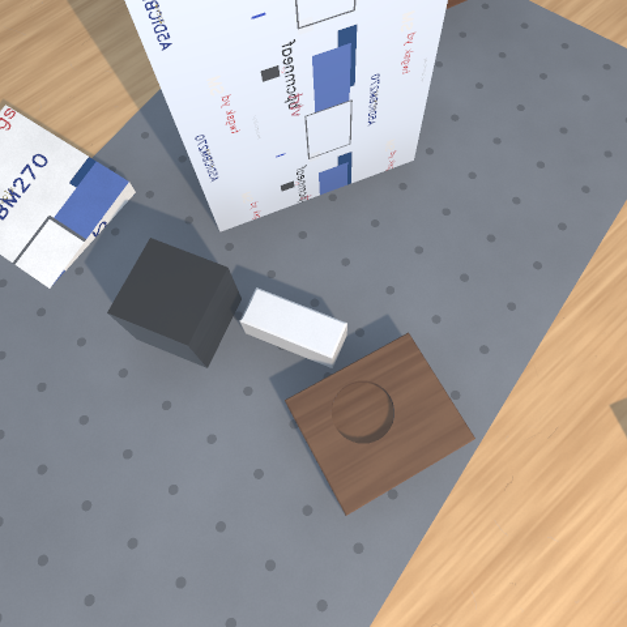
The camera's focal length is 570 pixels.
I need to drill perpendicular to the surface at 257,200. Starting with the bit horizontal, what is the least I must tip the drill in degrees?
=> 0 deg.
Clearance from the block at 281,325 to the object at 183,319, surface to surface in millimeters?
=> 9 millimeters.
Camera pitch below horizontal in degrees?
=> 70 deg.
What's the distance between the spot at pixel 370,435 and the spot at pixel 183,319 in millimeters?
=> 91 millimeters.
